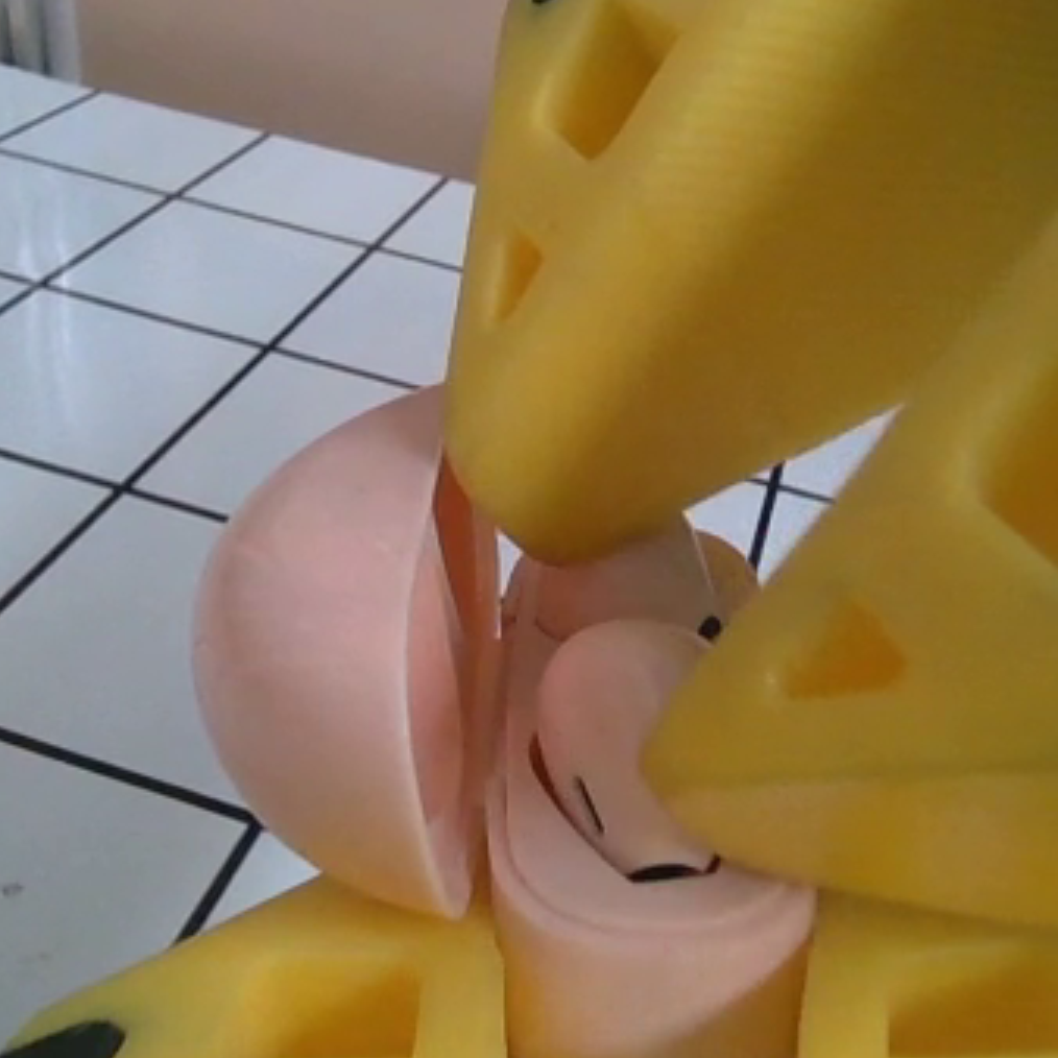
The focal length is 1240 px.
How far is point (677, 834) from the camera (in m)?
0.071
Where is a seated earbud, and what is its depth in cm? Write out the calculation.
Location: (608, 683)
Endpoints: (615, 624), (629, 877)
Span in the image = √((629 − 615)² + (877 − 624)²) = 253 px
True span ≈ 1.6 cm
Distance = focal length × true span / span in the image = 1240 × 1.6 / 253 = 7.8 cm
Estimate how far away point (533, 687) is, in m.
0.085
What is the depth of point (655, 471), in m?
0.086
